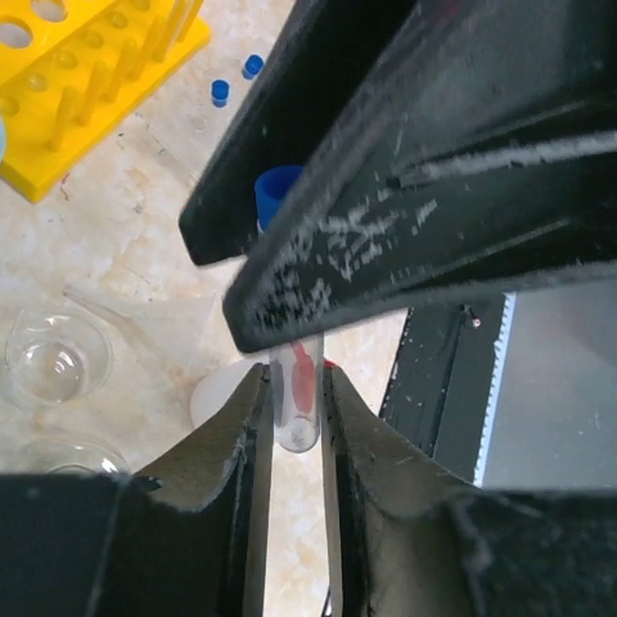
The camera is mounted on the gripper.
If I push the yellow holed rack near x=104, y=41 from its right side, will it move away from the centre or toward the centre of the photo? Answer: away from the centre
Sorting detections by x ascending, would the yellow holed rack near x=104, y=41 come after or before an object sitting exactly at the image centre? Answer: before
